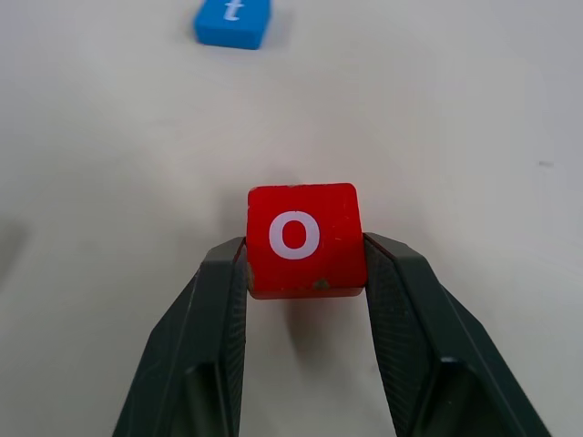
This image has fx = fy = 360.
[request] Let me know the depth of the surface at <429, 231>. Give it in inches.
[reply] 4.6 inches
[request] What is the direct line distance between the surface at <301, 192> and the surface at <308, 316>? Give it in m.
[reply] 0.037 meters
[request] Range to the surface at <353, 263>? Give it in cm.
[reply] 9.5 centimeters
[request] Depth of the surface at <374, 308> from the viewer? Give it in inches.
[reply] 3.5 inches
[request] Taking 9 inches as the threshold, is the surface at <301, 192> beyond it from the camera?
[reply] no
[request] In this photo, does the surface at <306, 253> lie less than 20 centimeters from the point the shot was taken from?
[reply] yes
